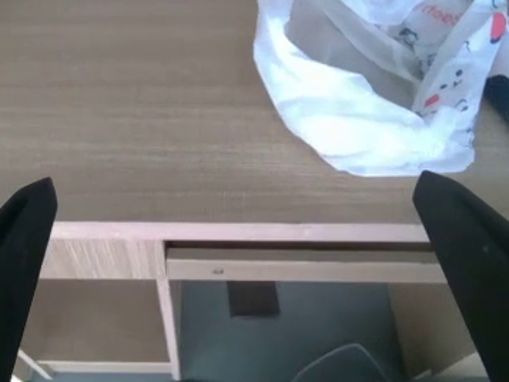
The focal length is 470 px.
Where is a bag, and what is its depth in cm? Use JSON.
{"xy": [381, 24], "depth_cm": 52.2}
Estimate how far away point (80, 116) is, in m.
0.454
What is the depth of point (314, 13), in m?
0.526
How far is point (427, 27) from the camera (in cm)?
50.5
